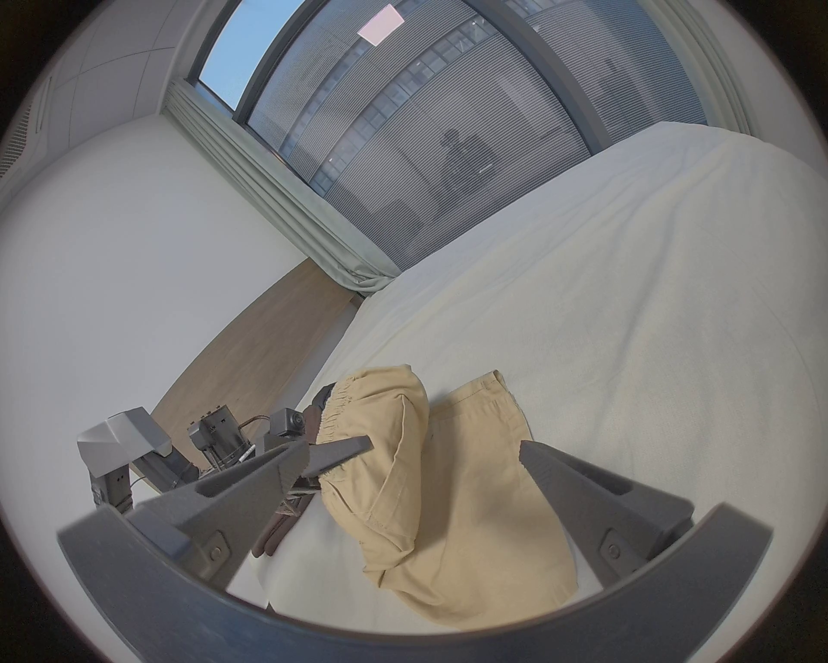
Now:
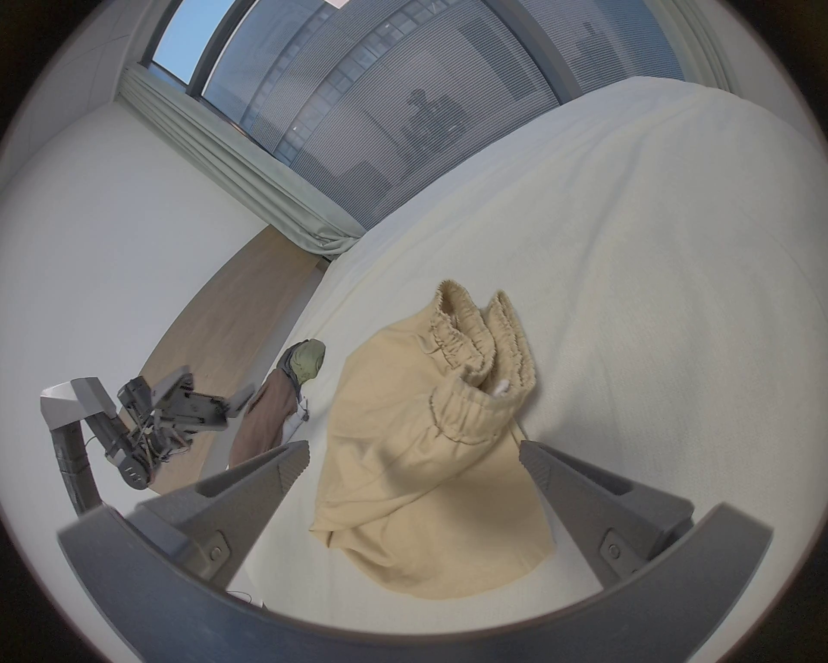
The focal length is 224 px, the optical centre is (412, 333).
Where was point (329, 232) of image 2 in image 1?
[365, 269]
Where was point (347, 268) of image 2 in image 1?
[383, 311]
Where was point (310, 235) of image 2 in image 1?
[347, 271]
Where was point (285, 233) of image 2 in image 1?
[323, 268]
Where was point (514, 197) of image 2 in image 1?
[557, 268]
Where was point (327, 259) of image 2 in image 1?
[362, 295]
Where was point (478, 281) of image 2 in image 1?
[527, 358]
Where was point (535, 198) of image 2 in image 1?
[577, 273]
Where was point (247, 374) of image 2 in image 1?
[277, 401]
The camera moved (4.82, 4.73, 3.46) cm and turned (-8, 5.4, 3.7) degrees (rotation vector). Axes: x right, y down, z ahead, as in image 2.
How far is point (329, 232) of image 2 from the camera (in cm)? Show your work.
In image 1: (365, 269)
Lens distortion: too large to triangulate
Depth ~ 119.7 cm
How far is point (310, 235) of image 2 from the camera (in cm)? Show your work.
In image 1: (347, 271)
Lens distortion: too large to triangulate
Depth ~ 117.6 cm
